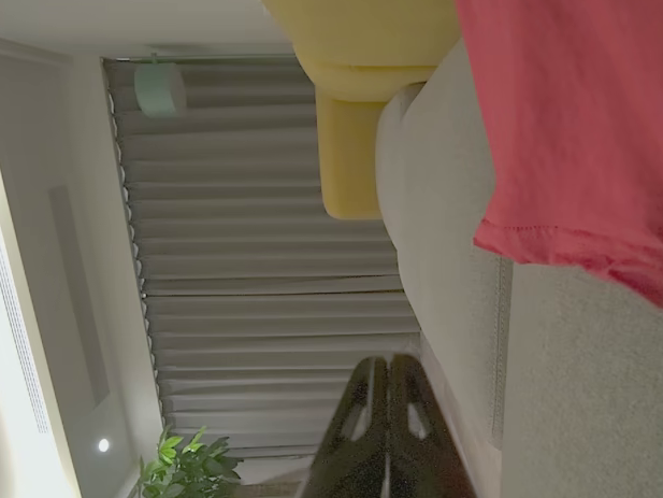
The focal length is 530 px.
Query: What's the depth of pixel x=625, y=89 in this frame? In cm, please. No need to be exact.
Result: Looks like 15 cm.
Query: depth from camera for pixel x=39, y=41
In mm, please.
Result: Estimated at 3023 mm.
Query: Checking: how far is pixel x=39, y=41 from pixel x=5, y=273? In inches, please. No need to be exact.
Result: About 48 in apart.
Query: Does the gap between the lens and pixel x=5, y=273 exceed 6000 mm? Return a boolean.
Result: False
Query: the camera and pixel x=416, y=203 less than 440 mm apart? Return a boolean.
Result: False
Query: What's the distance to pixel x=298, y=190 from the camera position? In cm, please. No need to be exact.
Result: 373 cm from the camera.
